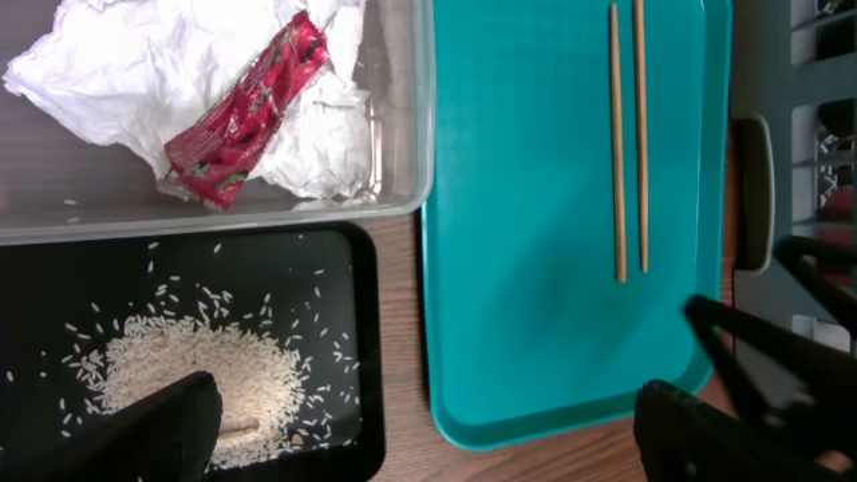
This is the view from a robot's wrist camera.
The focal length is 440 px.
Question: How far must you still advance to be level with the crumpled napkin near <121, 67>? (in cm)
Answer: It's 20.1 centimeters.

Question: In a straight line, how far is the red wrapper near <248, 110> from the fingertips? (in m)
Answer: The fingertips are 0.217 meters from the red wrapper near <248, 110>.

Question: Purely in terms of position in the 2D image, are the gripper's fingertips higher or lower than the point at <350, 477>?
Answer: In the 2D image, the gripper's fingertips appear higher than the point at <350, 477>.

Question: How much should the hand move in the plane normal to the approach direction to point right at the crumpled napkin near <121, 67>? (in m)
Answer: In the tool frame, pointing the fingers straight at the crumpled napkin near <121, 67> calls for a shift of 0.181 meters to the left and 0.053 meters up.

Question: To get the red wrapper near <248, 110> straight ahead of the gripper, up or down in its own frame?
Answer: To aim directly at the red wrapper near <248, 110>, the end effector must shift, in its own frame, up.

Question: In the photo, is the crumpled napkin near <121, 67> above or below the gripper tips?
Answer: In the photo, the crumpled napkin near <121, 67> is above the gripper tips.

